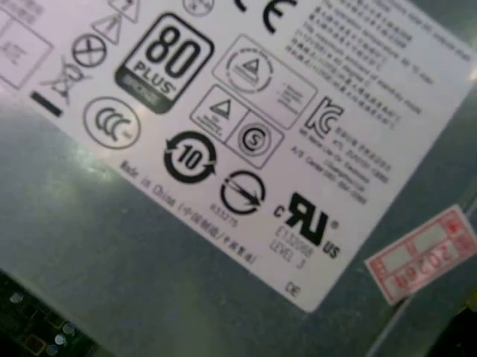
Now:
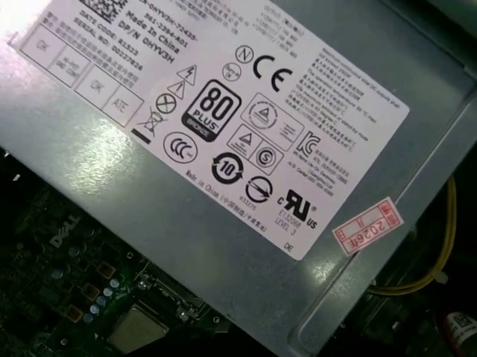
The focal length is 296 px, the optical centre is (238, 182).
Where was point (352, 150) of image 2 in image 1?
[395, 129]
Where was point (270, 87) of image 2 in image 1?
[261, 26]
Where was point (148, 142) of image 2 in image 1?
[58, 114]
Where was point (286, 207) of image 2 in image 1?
[288, 223]
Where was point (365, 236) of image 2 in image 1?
[420, 270]
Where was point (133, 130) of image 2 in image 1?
[32, 94]
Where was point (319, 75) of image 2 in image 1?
[340, 8]
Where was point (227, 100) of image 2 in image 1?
[191, 47]
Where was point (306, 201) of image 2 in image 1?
[322, 213]
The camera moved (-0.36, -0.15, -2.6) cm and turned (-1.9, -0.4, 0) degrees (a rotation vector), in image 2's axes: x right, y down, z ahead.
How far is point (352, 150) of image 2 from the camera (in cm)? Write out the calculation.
Match in image 1: (395, 129)
Lens distortion: small
With the camera's turn undone = (395, 129) rotated by (1.9, 0.4, 0) degrees = (399, 119)
Shift in x = 399 − 352 = 47 px
Pixels from centre = 399 − 238 = 161 px
Depth = (focal length × move right − pixels from centre × move ahead) ÷ shift = (296 × (-0.36) − 161 × (-2.6)) ÷ 47 = (-106.56 − (-418.6)) ÷ 47 = 312.04 ÷ 47 = 6.6 cm
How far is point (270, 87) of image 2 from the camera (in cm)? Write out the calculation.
Match in image 1: (261, 26)
Lens distortion: small
With the camera's turn undone = (261, 26) rotated by (1.9, 0.4, 0) degrees = (264, 13)
Shift in y = 13 − 87 = -74 px
Pixels from centre = 13 − 182 = -169 px
Depth = (focal length × move down − pixels from centre × move ahead) ÷ shift = (296 × (-0.15) − (-169) × (-2.6)) ÷ (-74) = (-44.4 − 439.4) ÷ (-74) = -483.8 ÷ (-74) = 6.5 cm
